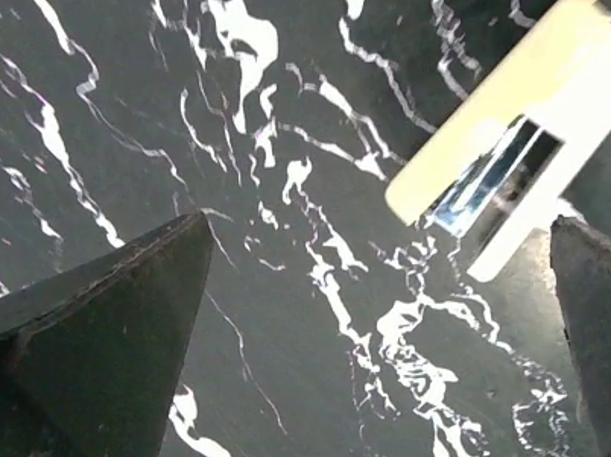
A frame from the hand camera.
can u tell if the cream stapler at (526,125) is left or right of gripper right
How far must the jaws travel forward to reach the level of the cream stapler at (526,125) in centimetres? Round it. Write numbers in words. six centimetres
